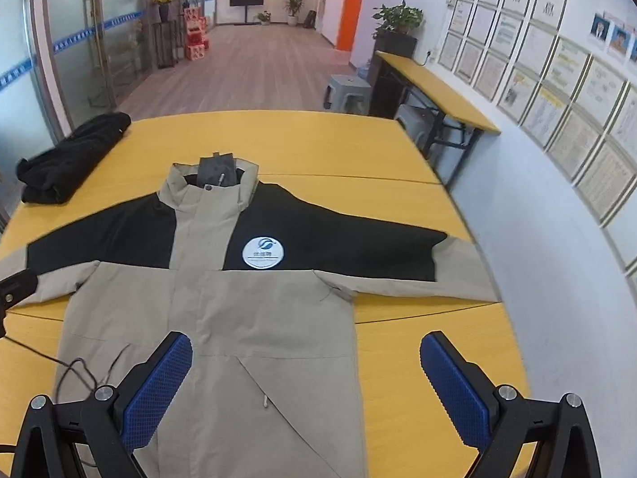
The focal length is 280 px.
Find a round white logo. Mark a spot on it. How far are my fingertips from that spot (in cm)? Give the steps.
Where the fingertips would meet: pixel (308, 328), depth: about 12.9 cm
Round white logo: pixel (263, 253), depth: about 54.3 cm
Ahead = object depth - fingertip depth = 54.3 - 12.9 = 41.4 cm
Right of the fingertips: about -8.4 cm
Down from the fingertips: about -3.4 cm
Total distance = sqrt(ahead^2 + right^2 + down^2) = sqrt(41.4^2 + (-8.4)^2 + (-3.4)^2) = 42.4 cm
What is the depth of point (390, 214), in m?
0.675
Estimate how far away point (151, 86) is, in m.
2.990
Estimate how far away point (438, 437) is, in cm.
36.0
